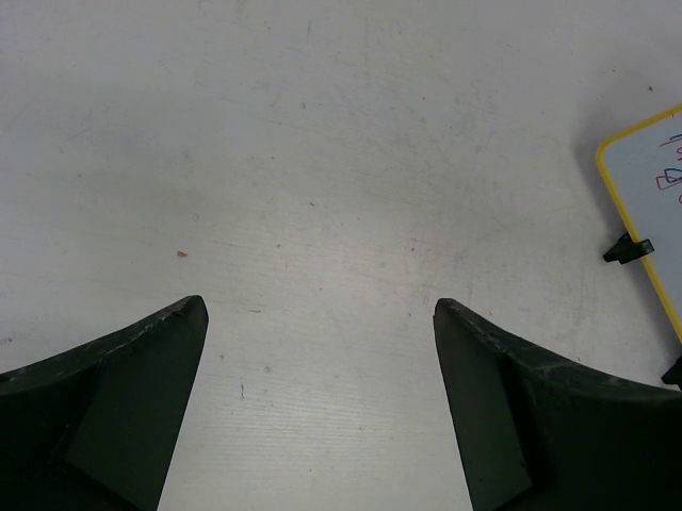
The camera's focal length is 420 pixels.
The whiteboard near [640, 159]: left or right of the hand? right
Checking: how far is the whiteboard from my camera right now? around 38.9 cm
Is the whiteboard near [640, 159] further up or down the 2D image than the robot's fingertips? up
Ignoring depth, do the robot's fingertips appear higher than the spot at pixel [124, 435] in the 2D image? yes
